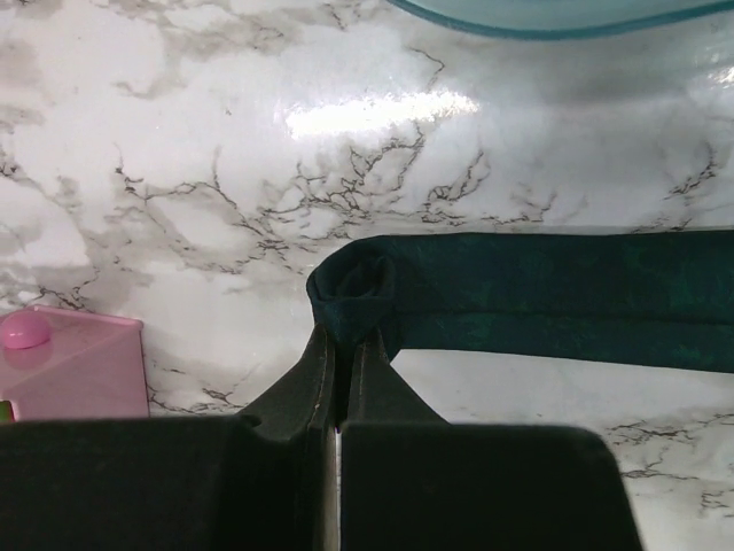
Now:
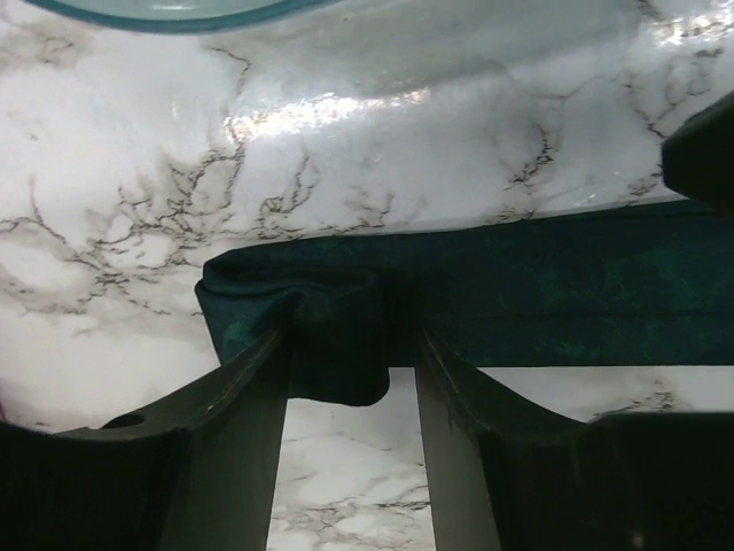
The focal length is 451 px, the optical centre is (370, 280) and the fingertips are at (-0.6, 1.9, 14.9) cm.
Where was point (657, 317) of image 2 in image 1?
out of view
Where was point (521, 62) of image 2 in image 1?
[701, 87]
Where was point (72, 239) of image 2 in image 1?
[243, 205]
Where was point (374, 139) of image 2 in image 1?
[548, 143]
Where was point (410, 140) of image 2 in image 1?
[582, 147]
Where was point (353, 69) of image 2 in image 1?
[541, 78]
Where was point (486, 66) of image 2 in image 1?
[668, 86]
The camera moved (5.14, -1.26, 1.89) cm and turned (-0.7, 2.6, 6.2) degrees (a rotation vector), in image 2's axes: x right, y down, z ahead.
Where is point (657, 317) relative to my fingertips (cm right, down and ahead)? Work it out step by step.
Same point in image 1: out of view, so can't triangulate
Depth: about 14.3 cm
Right of the camera = (x - centre x) * depth / focal length = (657 - 370) * 14.3 / 451 = 9.1 cm
Down from the camera = (y - centre y) * depth / focal length = (317 - 280) * 14.3 / 451 = 1.2 cm
Offset = (right, down, depth) - fingertips = (9.1, 1.2, 14.3) - (-0.6, 1.9, 14.9) = (9.7, -0.7, -0.6) cm
Between the fingers? no
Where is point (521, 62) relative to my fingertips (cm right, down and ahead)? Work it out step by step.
Same point in image 1: (701, 87)
Lens distortion: small
Corrected for the turn = (701, 87) rotated by (0.7, -2.6, -6.2) degrees = (650, 54)
Shift in x = 650 - 521 = 129 px
Pixels from centre = 650 - 370 = 280 px
Depth = (focal length * move right - pixels from centre * move ahead) / shift = (451 * 5.14 - 280 * 1.89) / 129 = (2318.14 - 529.2) / 129 = 1788.94 / 129 = 13.9 cm
Right of the camera = (x - centre x) * depth / focal length = (521 - 370) * 13.9 / 451 = 4.7 cm
Down from the camera = (y - centre y) * depth / focal length = (62 - 280) * 13.9 / 451 = -6.7 cm
Offset = (right, down, depth) - fingertips = (4.7, -6.7, 13.9) - (-0.6, 1.9, 14.9) = (5.3, -8.6, -1.0) cm
Between the fingers? no
